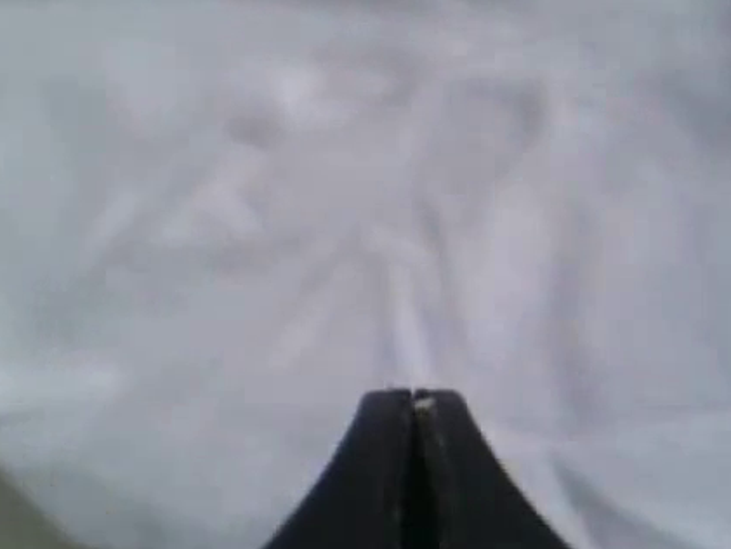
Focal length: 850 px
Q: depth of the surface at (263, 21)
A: about 7.2 inches
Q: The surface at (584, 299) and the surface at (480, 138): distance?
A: about 1.6 inches
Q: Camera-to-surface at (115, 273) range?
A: about 7.2 inches
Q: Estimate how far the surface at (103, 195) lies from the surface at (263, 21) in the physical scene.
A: about 2.0 inches
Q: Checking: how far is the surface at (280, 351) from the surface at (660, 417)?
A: about 3.2 inches
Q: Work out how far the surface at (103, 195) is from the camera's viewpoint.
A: about 7.2 inches
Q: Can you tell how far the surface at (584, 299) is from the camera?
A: about 7.0 inches
